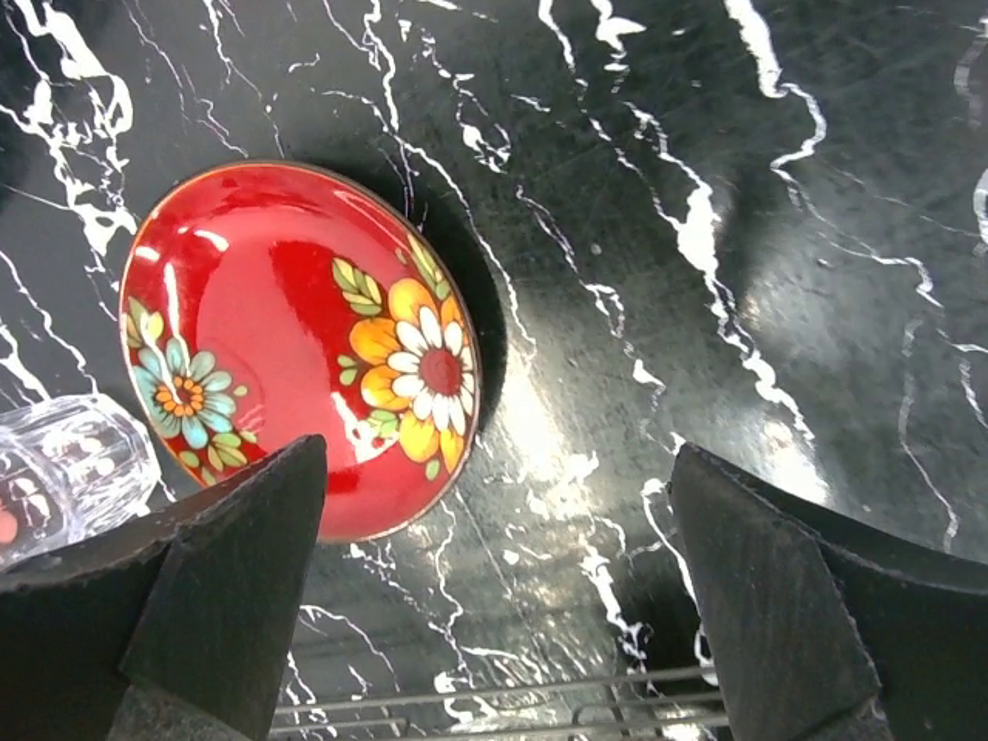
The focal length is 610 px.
Input: For the red gold-patterned plate @ <289, 309> to come in line with the fixed gripper, does it have to move right?
(1) Yes
(2) No
Output: (1)
Input: Would the gripper be moving toward the dish rack @ <670, 703> if it shifted to the right?
(1) No
(2) Yes
Output: (2)
Input: Compared to the dish rack @ <670, 703>, which way vertically is the red gold-patterned plate @ <289, 309> in the image, down or up?
(1) down
(2) up
Output: (2)
